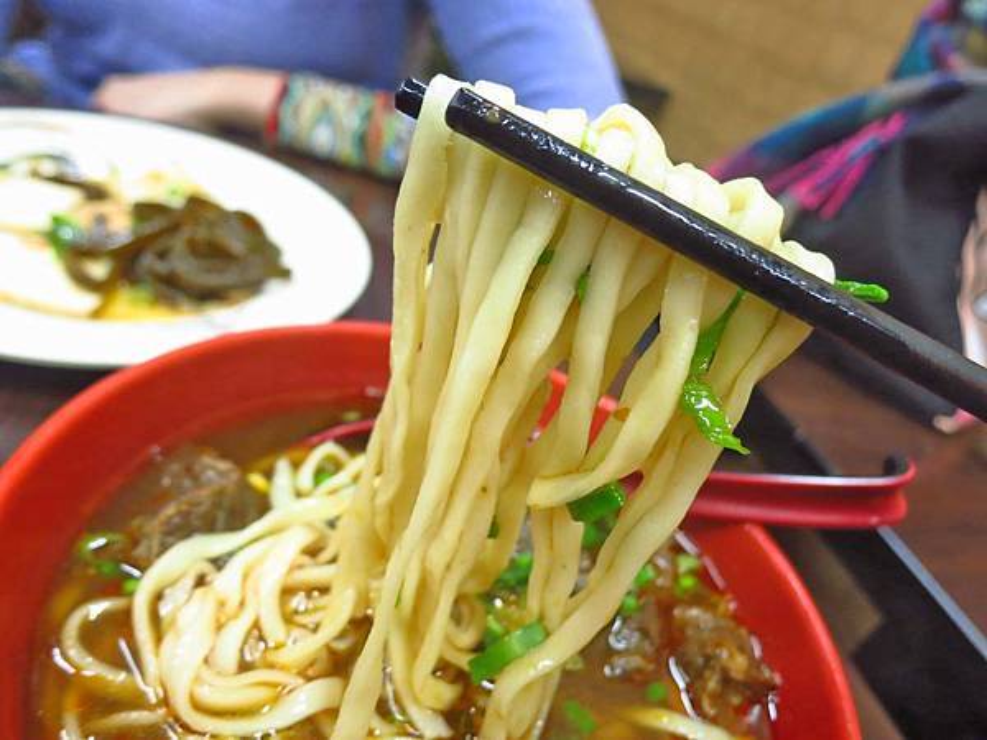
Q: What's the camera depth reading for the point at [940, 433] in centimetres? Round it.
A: 42
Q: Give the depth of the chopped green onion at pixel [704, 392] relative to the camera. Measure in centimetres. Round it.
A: 22
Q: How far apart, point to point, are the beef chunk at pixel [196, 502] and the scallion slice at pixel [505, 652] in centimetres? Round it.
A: 9
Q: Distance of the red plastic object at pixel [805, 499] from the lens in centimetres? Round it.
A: 30
